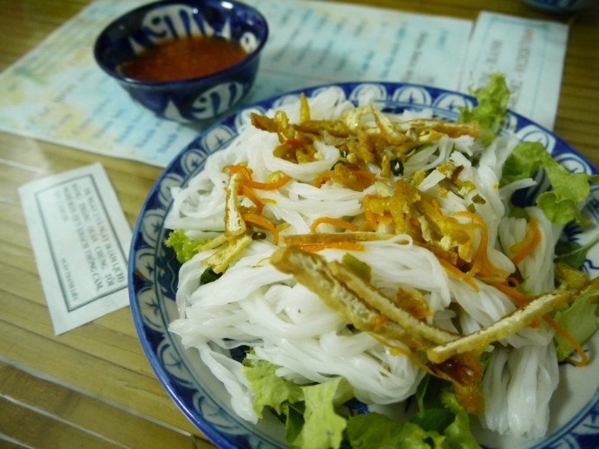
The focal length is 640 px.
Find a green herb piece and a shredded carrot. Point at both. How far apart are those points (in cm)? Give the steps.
Green herb piece: pixel (489, 107), depth ~ 30.6 cm
Shredded carrot: pixel (332, 246), depth ~ 23.1 cm
Offset in the image plane ~ 10.2 cm
Depth offset = 30.6 - 23.1 = 7.5 cm
Straight-line distance = sqrt(offset in the image plane**2 + depth offset**2) = sqrt(10.2**2 + 7.5**2) = 12.7 cm
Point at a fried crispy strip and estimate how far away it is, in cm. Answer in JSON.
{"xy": [352, 300], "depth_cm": 21.1}
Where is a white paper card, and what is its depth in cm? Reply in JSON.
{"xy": [78, 245], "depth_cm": 31.6}
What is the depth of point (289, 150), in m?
0.279
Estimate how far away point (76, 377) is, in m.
0.262
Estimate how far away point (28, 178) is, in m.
0.363
